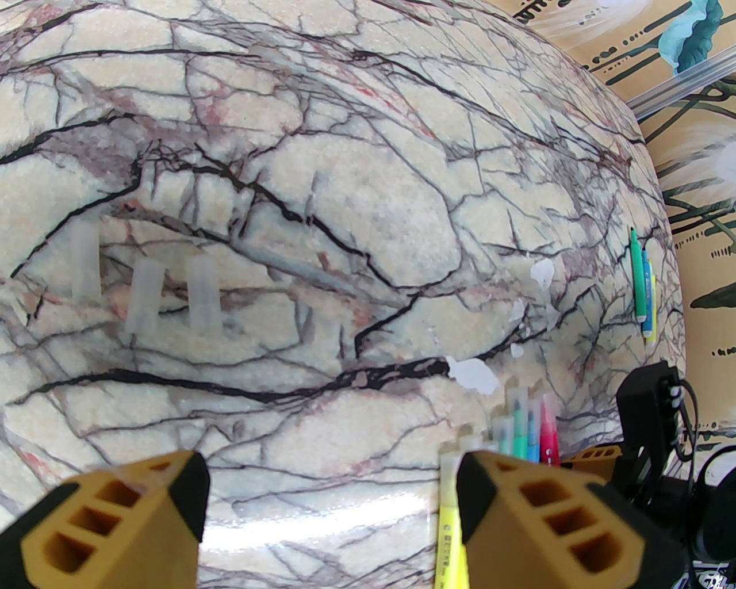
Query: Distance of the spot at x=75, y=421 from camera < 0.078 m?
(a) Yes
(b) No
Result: b
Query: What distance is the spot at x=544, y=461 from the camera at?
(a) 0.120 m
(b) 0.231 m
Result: b
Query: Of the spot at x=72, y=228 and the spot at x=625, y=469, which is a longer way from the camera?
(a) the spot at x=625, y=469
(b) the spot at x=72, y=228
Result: a
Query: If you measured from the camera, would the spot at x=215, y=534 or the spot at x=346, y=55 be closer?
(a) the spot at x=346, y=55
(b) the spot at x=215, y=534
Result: b
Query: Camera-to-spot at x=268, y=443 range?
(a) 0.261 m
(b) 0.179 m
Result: b
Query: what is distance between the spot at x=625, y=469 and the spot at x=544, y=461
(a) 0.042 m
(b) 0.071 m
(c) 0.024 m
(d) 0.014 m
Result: b
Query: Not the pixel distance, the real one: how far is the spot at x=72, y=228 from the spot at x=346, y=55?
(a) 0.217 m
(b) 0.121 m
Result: a
